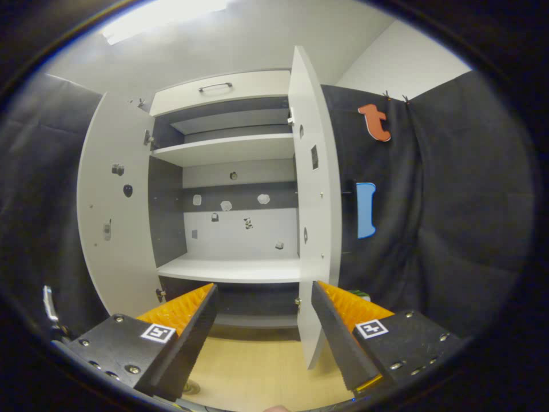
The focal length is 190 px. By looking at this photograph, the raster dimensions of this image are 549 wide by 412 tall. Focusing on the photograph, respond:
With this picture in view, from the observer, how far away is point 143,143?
435mm

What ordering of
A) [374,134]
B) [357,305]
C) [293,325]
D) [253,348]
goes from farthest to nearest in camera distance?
[374,134] > [293,325] > [253,348] > [357,305]

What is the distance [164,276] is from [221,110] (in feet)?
2.275

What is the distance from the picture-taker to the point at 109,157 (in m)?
0.294

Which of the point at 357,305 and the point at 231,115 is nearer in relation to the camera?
the point at 357,305

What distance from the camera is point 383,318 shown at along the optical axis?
0.071 metres

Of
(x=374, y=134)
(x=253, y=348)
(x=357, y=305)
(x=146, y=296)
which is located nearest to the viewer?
(x=357, y=305)

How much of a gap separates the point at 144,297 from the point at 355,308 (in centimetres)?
55.8

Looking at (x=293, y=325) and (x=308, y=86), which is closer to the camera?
(x=308, y=86)

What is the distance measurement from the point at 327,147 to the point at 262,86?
446 mm

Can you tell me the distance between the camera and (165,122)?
0.539 metres

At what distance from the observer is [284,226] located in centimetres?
78.4

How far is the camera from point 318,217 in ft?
0.949

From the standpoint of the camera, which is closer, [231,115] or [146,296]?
[146,296]

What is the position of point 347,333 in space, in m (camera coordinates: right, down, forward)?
(0.040, 0.075, 0.068)

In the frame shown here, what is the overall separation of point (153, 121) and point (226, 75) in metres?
0.315

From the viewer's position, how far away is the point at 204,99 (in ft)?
1.554

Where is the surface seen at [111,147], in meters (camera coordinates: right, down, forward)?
(-0.400, -0.170, 0.296)

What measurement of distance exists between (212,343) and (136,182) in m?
0.672

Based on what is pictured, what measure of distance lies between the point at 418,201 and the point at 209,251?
3.897 feet

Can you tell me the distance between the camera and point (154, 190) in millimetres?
521

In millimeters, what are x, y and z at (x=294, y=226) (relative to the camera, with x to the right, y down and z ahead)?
(86, 102, 782)

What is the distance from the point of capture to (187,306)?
9.7cm
